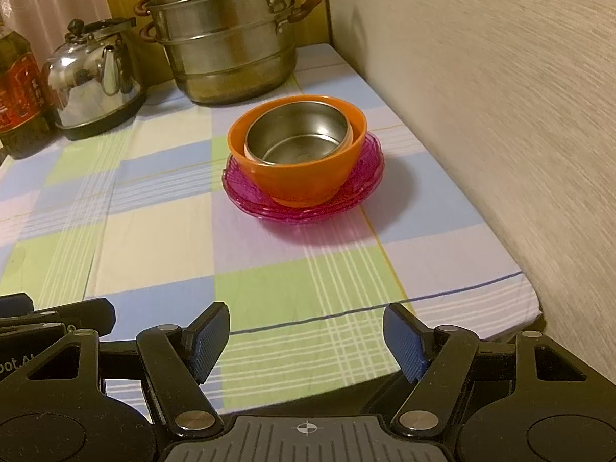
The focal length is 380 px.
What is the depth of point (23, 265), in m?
0.451
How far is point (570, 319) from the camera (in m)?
0.266
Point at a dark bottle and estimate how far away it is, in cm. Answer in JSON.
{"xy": [5, 67], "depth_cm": 57.9}
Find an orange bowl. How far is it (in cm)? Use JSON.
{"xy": [300, 185], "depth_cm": 37.7}
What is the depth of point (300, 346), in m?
0.316
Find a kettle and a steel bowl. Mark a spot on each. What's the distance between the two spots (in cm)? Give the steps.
Kettle: at (93, 83), depth ≈ 65.8 cm
Steel bowl: at (300, 131), depth ≈ 45.1 cm
Offset across the image ≈ 45.3 cm
Depth offset = 65.8 - 45.1 = 20.7 cm
Total distance = √(offset across the image² + depth offset²) = √(45.3² + 20.7²) = 49.8 cm
